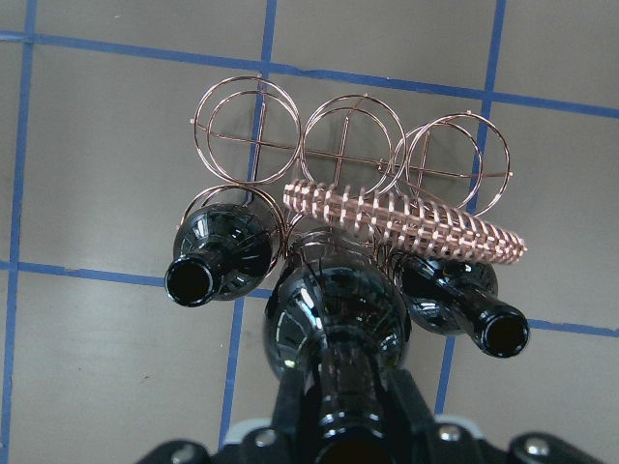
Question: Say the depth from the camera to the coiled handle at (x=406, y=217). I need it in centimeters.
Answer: 15.7 centimeters

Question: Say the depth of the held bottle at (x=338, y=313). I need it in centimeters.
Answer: 19.2 centimeters

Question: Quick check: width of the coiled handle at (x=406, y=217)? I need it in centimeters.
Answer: 1.8 centimeters

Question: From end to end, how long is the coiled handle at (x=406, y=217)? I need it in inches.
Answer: 3.7 inches

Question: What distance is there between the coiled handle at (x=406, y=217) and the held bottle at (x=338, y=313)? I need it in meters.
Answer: 0.058 meters

